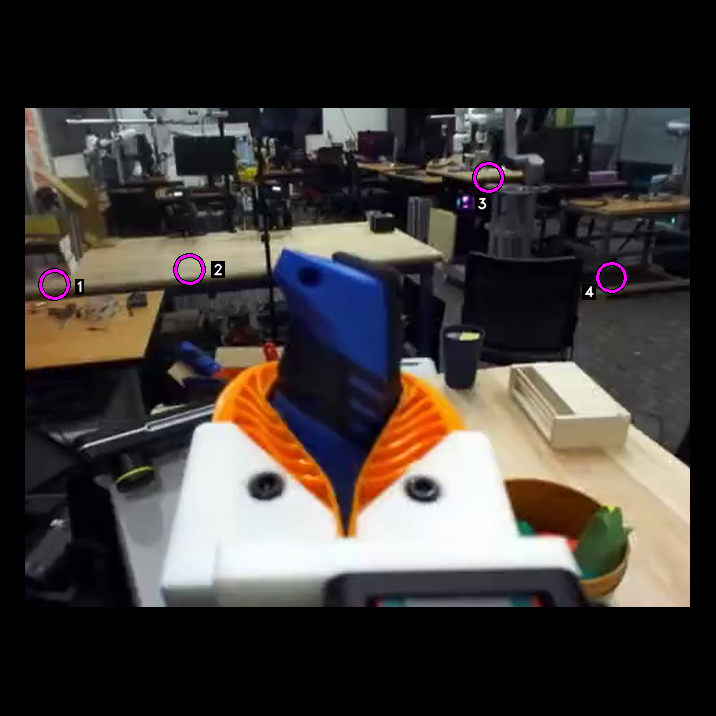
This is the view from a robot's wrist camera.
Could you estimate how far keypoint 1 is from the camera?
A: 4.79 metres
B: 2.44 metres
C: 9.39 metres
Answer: B
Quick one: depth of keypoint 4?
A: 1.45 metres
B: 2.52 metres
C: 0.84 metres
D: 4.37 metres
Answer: D
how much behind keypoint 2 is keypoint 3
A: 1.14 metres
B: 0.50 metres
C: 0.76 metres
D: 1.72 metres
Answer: D
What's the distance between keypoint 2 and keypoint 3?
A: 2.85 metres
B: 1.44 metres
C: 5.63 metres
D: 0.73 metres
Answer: A
